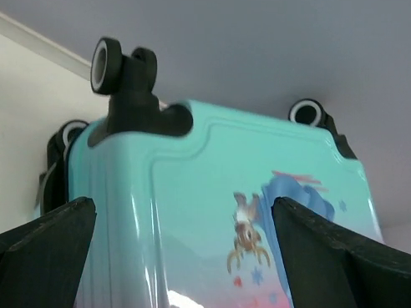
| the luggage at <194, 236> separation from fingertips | 4.7 inches |
